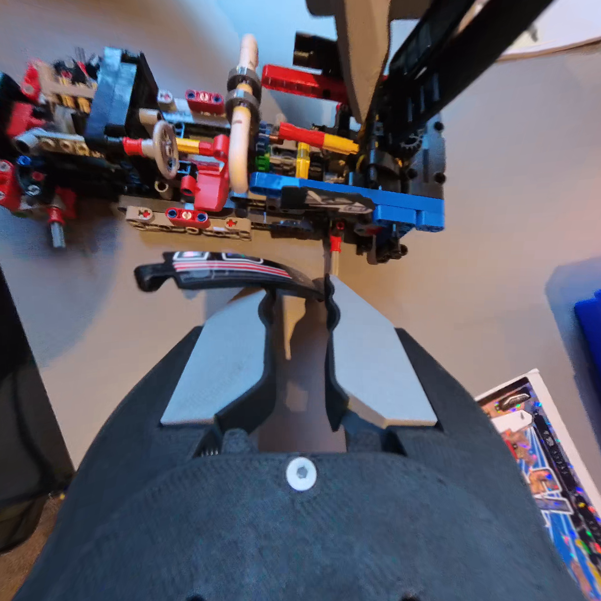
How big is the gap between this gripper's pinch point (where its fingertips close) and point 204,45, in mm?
192

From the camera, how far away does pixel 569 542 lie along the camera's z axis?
156 mm

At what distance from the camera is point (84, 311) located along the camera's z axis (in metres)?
0.149

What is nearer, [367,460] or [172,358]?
[367,460]

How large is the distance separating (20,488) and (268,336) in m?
0.291

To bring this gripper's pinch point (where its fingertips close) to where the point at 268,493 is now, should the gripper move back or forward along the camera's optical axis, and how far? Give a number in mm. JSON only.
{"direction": "back", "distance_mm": 106}

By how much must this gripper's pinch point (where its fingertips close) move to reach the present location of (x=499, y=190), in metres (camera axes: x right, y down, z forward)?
(0.156, -0.072, 0.044)

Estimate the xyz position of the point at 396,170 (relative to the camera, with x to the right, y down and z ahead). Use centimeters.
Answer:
(4.9, -6.6, 12.8)

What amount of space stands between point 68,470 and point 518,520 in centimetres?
34.1

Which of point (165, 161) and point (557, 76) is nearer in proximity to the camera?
point (165, 161)

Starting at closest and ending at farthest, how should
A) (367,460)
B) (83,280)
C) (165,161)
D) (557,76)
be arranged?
(367,460), (165,161), (83,280), (557,76)

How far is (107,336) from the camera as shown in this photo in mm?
148

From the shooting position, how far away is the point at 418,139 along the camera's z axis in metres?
0.130

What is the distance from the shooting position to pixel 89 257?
0.506 feet

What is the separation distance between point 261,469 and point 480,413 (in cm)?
5.7

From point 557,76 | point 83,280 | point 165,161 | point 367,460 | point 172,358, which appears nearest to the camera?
point 367,460

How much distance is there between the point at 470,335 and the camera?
0.571 ft

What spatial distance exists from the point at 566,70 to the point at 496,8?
25.5 cm

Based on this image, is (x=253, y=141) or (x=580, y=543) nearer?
(x=253, y=141)

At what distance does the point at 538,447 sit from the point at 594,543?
6.2 centimetres

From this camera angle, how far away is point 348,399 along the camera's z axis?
0.069 meters

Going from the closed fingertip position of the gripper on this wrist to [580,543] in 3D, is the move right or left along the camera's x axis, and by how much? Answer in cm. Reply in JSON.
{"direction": "right", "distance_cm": 17.4}

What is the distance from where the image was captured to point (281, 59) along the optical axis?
19.3cm

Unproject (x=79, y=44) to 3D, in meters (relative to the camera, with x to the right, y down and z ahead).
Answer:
(-0.154, -0.178, 0.176)

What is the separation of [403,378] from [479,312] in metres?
0.141

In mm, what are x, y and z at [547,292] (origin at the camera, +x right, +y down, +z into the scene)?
(182, -6, 186)

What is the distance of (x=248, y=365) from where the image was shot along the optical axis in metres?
0.078
